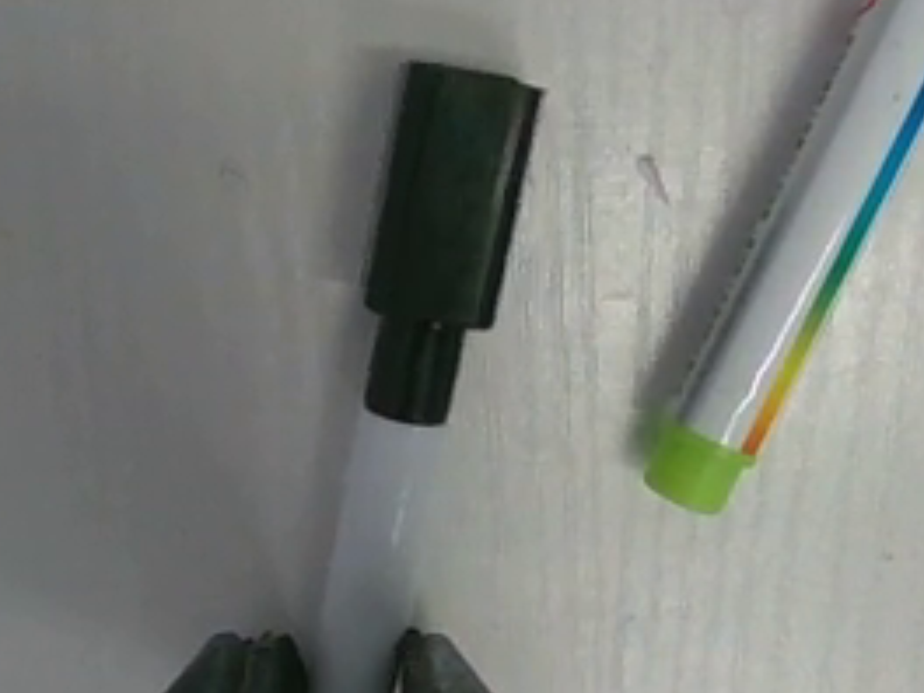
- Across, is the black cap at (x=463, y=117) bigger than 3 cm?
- no
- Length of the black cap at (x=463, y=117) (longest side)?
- 3.5 cm
